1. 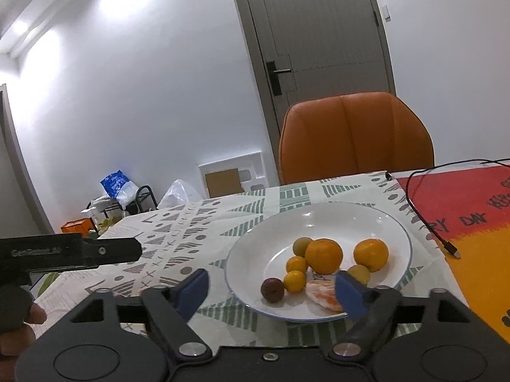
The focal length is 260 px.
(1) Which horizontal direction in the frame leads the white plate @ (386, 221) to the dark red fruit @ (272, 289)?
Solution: Left
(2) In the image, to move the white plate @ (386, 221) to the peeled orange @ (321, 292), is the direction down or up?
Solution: Down
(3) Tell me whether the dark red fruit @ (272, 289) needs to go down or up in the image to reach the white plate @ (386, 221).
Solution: Up
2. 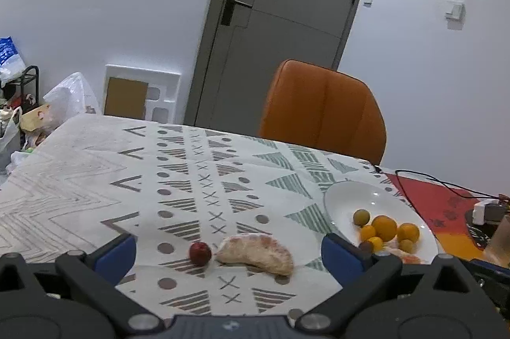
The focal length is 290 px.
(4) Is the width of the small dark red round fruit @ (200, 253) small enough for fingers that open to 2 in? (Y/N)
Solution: Y
